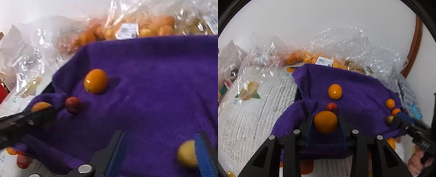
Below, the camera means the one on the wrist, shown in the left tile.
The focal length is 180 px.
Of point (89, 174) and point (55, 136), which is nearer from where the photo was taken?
point (89, 174)

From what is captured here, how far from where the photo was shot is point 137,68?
26.9 centimetres

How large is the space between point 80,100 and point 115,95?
5.8cm

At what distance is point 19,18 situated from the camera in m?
0.72

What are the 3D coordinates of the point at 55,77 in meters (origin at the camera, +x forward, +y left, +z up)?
(0.292, 0.092, 0.018)

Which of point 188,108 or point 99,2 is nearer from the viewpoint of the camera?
point 188,108

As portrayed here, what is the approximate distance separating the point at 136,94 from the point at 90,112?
6.6 centimetres

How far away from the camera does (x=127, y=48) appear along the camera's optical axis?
0.29m

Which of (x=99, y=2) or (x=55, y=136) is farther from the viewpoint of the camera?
(x=99, y=2)

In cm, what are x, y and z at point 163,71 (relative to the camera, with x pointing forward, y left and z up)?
(23.8, -7.5, 2.4)

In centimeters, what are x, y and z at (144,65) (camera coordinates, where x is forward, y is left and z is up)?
(26.8, -5.3, 3.5)

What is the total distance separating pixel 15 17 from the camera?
2.397 ft

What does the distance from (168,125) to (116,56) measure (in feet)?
0.55

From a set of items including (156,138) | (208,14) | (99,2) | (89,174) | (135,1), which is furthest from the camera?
(99,2)

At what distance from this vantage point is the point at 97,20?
1.456ft

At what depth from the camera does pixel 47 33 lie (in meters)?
0.37

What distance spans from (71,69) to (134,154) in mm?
197

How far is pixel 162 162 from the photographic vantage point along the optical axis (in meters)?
0.14

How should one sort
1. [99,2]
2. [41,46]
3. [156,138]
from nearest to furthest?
[156,138] → [41,46] → [99,2]

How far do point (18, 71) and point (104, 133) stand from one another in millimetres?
314

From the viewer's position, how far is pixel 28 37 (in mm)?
362

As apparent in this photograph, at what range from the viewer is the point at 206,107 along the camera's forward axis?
0.525 feet

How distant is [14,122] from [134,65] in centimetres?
19.5
